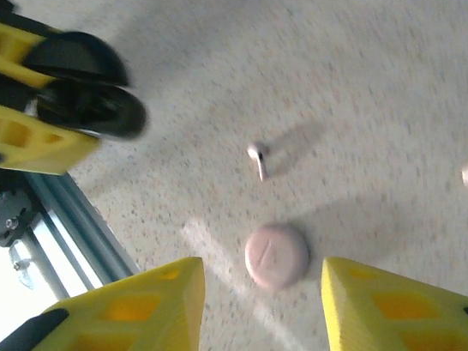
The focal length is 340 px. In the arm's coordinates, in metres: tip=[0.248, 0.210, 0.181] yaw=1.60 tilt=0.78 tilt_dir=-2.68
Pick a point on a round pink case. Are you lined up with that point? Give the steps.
Round pink case: at (276, 256)
Spot straight below the gripper: (351, 244)
Offset right in the image ≈ -0.051 m
Offset up in the image ≈ -0.008 m
Image right, in the arm's axes = (cos(yaw), sin(yaw)) = (cos(1.60), sin(1.60)) = (-0.029, 1.000)
Image up, in the arm's axes = (-sin(yaw), cos(yaw)) = (-1.000, -0.029)
Move = offset right · image right + offset up · image up = -0.051 · (-0.029, 1.000) + (-0.008) · (-1.000, -0.029) = (0.009, -0.051) m
New position = tip + move = (0.248, 0.210) + (0.009, -0.051) = (0.257, 0.159) m
Distance to move = √(0.009² + (-0.051)²) = 0.052 m
Lined up (within 0.02 m)? 0.052 ≥ 0.02, so no
